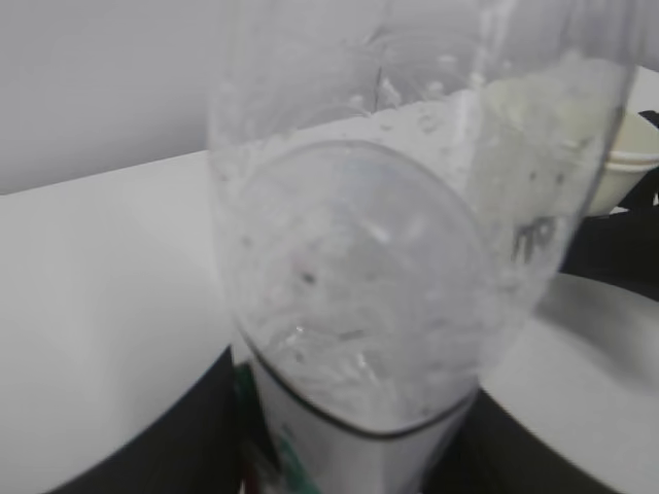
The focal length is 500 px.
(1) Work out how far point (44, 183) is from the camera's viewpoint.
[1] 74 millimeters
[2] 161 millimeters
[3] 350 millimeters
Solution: 3
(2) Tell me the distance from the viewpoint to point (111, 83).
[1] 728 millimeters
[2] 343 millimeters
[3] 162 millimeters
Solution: 2
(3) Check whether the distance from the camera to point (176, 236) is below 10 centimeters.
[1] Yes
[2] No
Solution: 2
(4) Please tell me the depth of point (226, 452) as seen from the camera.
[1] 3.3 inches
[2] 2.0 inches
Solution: 1
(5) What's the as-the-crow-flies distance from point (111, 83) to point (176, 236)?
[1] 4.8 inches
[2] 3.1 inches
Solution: 1
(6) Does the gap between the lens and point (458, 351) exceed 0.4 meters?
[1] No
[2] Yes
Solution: 1
